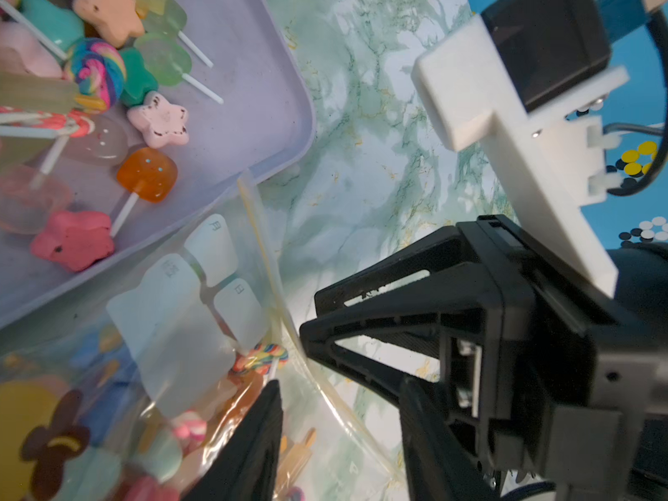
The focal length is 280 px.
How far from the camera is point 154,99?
4.80 inches

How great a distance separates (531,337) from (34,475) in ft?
0.45

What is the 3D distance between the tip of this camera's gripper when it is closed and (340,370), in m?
0.03

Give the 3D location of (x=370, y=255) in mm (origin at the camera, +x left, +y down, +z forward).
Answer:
(-29, 3, 221)

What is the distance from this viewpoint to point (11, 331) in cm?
10.7

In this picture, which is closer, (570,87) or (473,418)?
(570,87)

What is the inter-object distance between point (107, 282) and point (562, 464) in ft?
0.56

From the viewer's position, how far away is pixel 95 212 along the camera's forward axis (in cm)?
11.1

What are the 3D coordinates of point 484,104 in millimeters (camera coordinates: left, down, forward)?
(-44, -40, 80)

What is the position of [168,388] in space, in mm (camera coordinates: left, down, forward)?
(58, 45, 102)

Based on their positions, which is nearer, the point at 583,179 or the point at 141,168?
the point at 583,179

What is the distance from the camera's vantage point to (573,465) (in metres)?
0.08

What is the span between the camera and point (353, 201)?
215 mm

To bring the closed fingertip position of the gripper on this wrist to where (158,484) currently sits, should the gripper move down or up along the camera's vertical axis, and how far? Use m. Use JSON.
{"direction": "down", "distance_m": 0.029}

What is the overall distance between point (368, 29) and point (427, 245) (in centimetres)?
20.7

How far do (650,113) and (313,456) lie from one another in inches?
21.85

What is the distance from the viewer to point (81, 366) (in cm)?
8.8

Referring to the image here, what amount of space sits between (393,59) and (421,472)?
290 mm

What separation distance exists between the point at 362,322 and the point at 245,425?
0.173 ft

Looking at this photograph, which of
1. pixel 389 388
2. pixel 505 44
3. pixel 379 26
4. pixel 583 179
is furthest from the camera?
pixel 379 26

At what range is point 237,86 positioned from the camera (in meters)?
0.16

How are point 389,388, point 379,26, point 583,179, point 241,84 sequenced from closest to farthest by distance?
point 583,179 < point 389,388 < point 241,84 < point 379,26

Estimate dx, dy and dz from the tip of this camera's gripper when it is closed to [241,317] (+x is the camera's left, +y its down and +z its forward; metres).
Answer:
(0.041, -0.019, 0.026)

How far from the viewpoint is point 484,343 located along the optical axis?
87 millimetres

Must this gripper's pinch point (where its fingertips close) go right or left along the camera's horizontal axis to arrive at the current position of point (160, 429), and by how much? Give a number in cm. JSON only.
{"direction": "left", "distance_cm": 6.1}

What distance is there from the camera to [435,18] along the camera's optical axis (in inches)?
12.32

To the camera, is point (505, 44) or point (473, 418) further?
point (473, 418)
